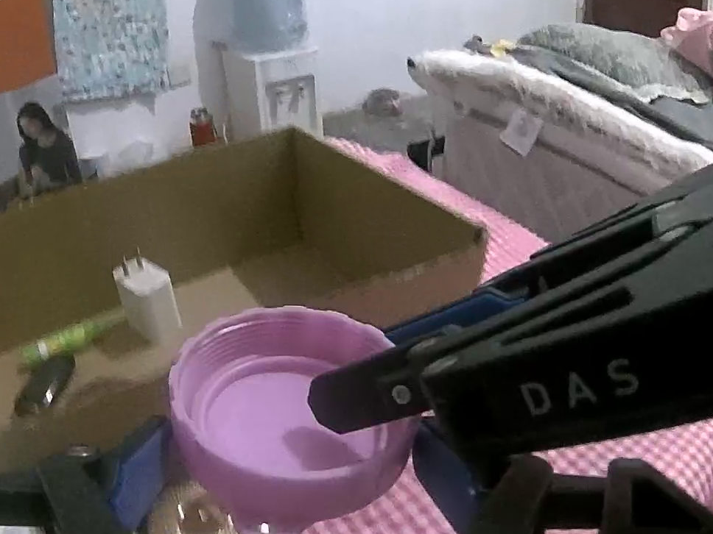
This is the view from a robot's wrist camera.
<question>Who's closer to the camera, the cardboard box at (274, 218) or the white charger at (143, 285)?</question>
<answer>The white charger</answer>
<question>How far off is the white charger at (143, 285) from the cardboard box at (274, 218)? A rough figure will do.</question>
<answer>5 in</answer>
